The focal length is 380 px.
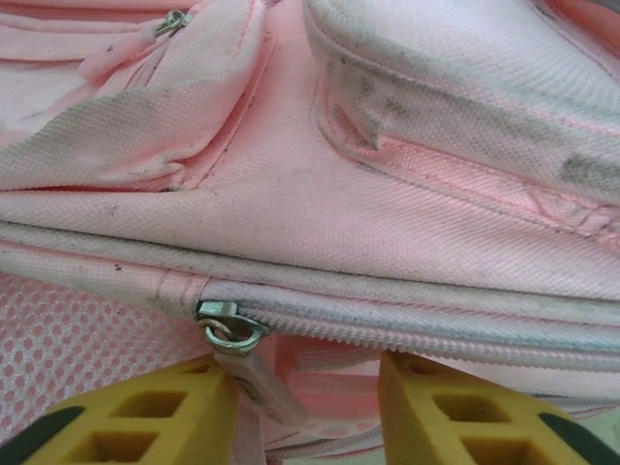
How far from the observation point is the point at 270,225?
6.9cm

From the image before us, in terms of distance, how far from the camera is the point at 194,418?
2.45 inches

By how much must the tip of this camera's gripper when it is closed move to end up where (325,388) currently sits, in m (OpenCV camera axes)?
(0.004, 0.009, 0.008)

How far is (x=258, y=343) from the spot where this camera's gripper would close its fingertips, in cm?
3.1

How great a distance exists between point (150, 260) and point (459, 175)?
0.060 metres

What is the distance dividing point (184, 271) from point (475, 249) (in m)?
0.053

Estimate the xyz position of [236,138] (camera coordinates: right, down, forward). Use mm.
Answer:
(-15, -20, 82)

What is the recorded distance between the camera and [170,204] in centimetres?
7.2

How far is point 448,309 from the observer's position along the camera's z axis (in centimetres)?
6.7

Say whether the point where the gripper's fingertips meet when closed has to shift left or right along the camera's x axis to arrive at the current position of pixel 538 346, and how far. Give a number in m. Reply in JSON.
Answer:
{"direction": "right", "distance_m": 0.038}

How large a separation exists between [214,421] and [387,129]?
64 millimetres

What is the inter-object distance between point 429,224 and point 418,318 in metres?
0.017

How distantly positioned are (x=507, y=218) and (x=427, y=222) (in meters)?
0.014

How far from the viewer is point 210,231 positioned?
6.9 centimetres

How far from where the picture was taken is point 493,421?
67 millimetres

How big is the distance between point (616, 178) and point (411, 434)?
5.6 centimetres

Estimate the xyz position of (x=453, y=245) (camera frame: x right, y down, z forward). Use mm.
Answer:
(26, 3, 67)

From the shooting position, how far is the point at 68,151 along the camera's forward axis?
0.073 m

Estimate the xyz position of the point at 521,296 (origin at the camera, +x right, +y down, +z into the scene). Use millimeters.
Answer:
(38, 12, 67)

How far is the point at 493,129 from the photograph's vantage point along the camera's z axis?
66 millimetres

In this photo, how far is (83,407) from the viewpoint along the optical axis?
0.065 m
